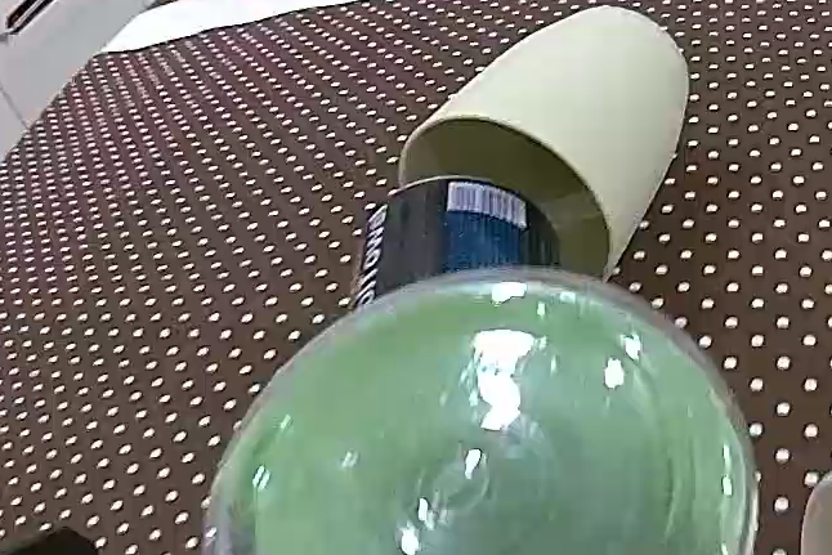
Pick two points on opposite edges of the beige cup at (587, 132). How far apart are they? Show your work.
True size ≈ 7.0 cm
Endpoints: (476, 76), (665, 173)
Apparent size = √((665 - 476)² + (173 - 76)²) = 212 px
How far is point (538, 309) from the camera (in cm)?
9.3
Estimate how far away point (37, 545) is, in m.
0.122
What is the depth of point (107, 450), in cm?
28.5
